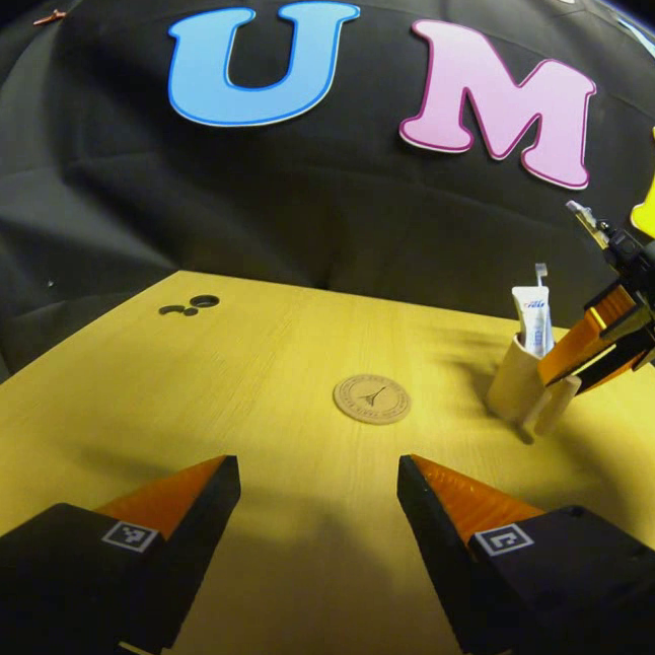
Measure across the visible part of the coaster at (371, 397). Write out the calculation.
Physical span ≈ 8.8 cm
Edges: (332, 393), (411, 405)
Span in pixels = √((411 - 332)² + (405 - 393)²) = 80 px
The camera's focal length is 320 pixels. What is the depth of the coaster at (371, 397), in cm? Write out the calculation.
Distance from the camera = focal length · physical span / span in pixels = 320 · 8.8 / 80 = 35.2 cm
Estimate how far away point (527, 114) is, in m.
0.348
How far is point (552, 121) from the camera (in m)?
0.342
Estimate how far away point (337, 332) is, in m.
0.477
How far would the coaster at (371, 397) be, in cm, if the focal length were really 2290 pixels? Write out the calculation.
Distance from the camera = focal length · physical span / span in pixels = 2290 · 8.8 / 80 = 251.9 cm
